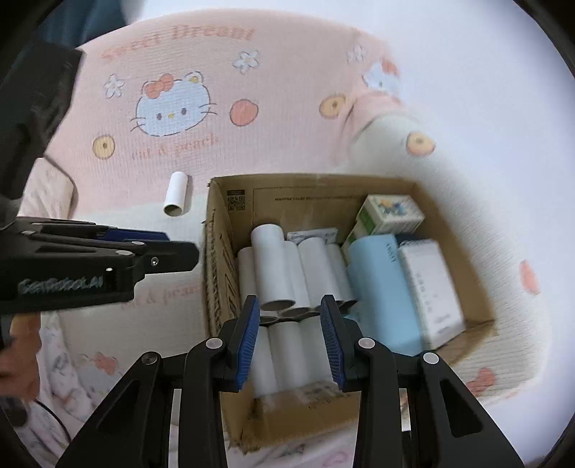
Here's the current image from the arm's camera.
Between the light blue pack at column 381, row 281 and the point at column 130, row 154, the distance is 56.3 centimetres.
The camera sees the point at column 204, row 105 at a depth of 40.5 centimetres.
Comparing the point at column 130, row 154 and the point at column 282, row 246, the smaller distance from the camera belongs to the point at column 282, row 246.
